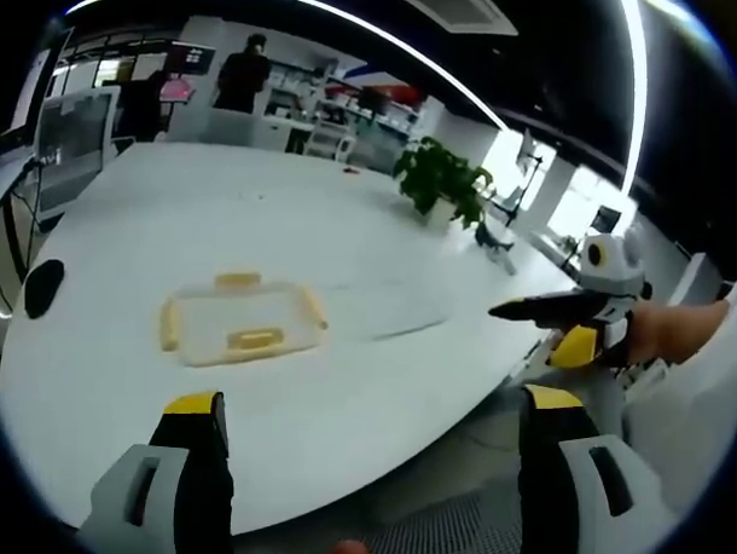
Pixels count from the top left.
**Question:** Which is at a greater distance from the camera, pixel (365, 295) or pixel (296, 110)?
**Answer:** Pixel (296, 110)

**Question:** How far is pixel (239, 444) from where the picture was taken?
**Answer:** 16.7 cm

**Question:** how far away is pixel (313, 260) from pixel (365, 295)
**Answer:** 11.1 cm

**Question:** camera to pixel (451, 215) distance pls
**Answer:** 81.2 cm

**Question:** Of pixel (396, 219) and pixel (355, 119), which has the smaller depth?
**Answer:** Pixel (396, 219)

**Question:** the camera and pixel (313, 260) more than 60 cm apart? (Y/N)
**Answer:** N

